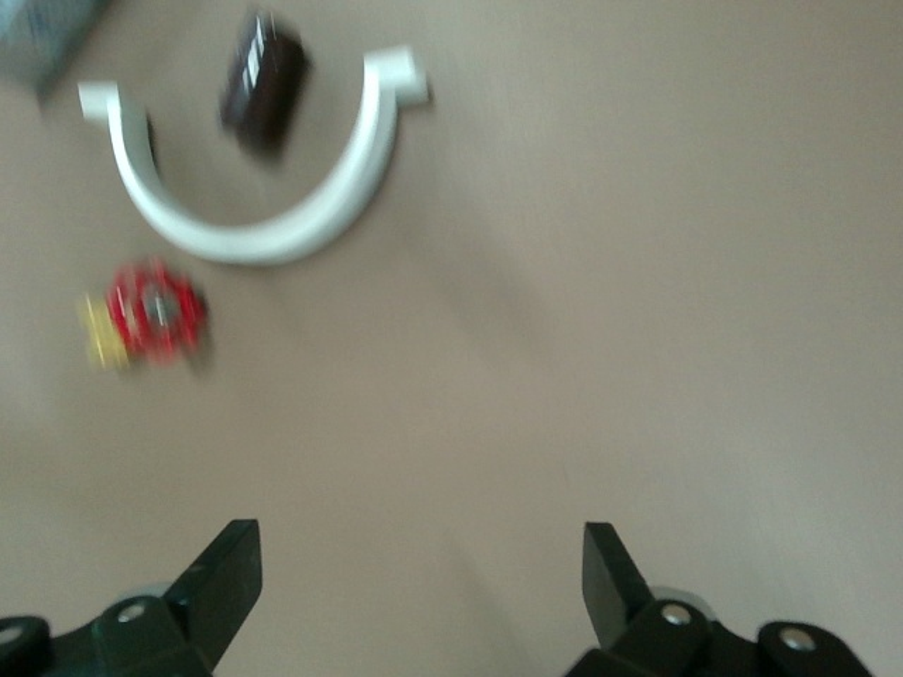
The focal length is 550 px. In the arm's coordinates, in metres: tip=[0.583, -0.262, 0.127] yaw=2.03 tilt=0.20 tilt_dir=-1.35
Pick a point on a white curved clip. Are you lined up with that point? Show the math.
White curved clip: pixel (257, 246)
Going straight down, the gripper lands at: (483, 451)
Error right in the picture: about -0.115 m
Error up in the picture: about 0.110 m
Picture right, in the arm's axes = (cos(yaw), sin(yaw)) = (cos(2.03), sin(2.03)) = (-0.443, 0.896)
Picture up, in the arm's axes = (-sin(yaw), cos(yaw)) = (-0.896, -0.443)
Move = error right * picture right + error up * picture up = -0.115 * (-0.443, 0.896) + 0.110 * (-0.896, -0.443) = (-0.048, -0.152) m
Goal = tip + move = (0.583, -0.262) + (-0.048, -0.152) = (0.535, -0.414) m
Length of the move = sqrt((-0.048)^2 + (-0.152)^2) = 0.159 m
Lined up (within 0.02 m)? 0.159 >= 0.02, so no
